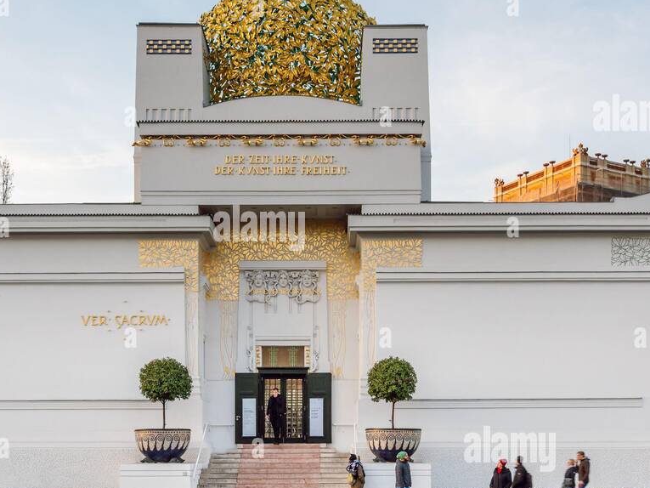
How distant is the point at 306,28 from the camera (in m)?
31.9

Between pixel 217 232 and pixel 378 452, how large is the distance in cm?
795

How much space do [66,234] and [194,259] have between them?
3.58 metres

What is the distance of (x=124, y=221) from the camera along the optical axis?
95.2ft

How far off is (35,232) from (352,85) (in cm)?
1040

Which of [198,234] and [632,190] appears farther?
[632,190]

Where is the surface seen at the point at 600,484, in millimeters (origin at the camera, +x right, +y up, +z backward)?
(7349, -6425, -28967)

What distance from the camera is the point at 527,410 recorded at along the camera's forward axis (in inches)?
1158

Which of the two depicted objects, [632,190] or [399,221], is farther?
[632,190]

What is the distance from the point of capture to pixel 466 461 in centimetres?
2885

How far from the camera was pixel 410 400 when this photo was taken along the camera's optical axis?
29.0 m

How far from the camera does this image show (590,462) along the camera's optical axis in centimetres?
2909

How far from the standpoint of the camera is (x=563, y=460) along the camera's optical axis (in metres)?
29.0

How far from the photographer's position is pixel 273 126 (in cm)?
3069

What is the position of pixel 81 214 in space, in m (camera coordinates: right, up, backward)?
(-6.75, 0.82, -29.29)

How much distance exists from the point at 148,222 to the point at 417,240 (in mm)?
7430

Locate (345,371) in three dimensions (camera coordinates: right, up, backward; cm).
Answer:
(58, -369, -3086)

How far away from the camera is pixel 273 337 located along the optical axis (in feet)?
101

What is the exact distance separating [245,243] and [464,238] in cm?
633

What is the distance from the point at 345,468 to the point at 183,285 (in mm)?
6638

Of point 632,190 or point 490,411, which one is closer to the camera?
point 490,411
